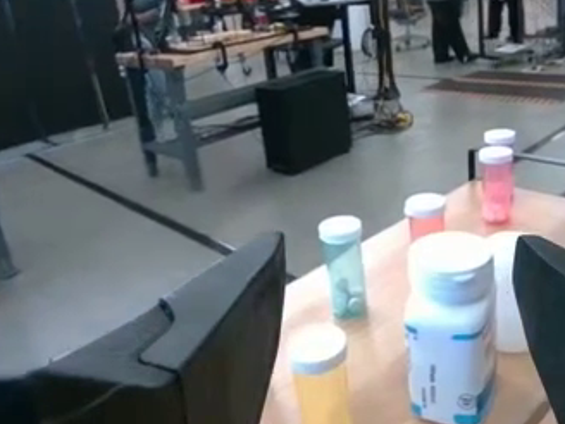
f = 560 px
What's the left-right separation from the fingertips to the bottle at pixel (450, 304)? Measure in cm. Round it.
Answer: Right by 3 cm.
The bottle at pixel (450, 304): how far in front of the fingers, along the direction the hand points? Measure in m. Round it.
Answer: 0.11 m.
